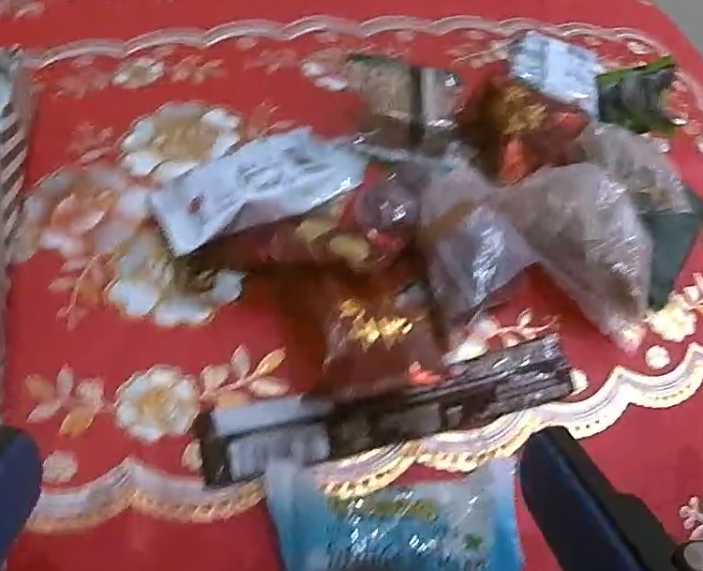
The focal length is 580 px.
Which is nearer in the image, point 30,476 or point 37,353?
point 30,476

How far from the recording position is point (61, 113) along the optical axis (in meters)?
0.269

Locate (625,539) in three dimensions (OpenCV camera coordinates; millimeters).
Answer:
(44, 39, 76)

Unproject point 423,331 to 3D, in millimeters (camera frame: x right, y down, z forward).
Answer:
(24, 16, 194)

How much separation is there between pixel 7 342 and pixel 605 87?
34.1 centimetres

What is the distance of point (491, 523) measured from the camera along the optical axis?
0.169m

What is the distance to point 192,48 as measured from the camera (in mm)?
311

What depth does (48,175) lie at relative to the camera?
245 mm

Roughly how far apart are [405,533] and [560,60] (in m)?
0.283

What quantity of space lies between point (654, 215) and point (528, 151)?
0.273ft

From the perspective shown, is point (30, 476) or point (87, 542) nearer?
point (30, 476)

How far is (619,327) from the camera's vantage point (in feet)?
0.753

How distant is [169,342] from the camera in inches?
8.29

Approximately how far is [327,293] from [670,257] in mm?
183

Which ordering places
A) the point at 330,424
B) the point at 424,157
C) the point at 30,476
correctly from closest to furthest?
1. the point at 30,476
2. the point at 330,424
3. the point at 424,157

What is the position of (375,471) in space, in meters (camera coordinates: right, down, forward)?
(0.009, 0.065, 0.196)

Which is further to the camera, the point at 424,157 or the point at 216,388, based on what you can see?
the point at 424,157

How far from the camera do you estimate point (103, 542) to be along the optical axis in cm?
16.7

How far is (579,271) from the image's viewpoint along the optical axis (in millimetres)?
228

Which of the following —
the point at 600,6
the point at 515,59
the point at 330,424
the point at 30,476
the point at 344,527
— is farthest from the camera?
the point at 600,6

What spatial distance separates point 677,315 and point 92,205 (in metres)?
0.282

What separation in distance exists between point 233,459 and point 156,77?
0.217 metres

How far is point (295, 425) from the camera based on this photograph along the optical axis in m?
0.191
